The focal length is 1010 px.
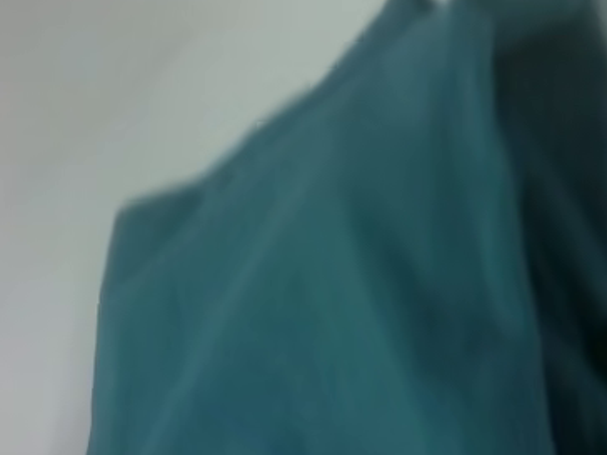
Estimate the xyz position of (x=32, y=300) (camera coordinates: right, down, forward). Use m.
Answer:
(-0.163, 0.044, 0.612)

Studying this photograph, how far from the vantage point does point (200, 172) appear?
0.50m

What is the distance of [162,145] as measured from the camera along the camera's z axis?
542 mm

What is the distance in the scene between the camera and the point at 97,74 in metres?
0.65

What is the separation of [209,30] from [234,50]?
38 millimetres

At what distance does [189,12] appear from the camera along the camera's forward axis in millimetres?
571

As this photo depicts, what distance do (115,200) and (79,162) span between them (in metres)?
0.07

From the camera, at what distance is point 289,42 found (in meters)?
0.47

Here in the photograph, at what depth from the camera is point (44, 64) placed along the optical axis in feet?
2.43

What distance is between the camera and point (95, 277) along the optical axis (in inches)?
21.72

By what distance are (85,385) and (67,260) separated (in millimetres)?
99

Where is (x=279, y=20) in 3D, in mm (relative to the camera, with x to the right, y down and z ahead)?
(-11, -99, 487)

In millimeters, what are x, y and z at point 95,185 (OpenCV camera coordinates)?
(-122, -24, 596)

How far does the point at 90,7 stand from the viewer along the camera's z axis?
0.70 m

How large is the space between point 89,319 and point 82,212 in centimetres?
8.3

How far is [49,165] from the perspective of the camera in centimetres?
66.8
